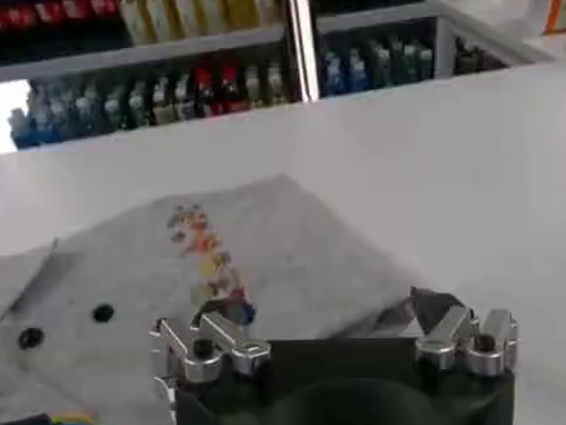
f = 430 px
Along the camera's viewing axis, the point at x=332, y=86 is 131.7 cm out.
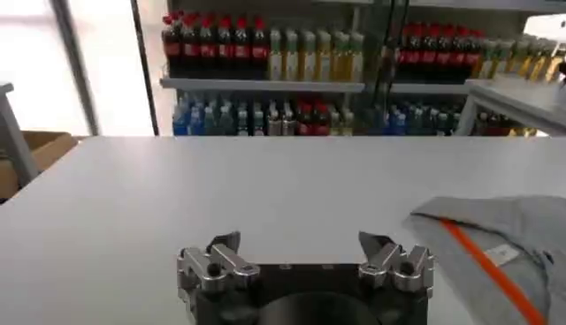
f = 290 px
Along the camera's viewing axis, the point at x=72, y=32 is 168.9 cm out.
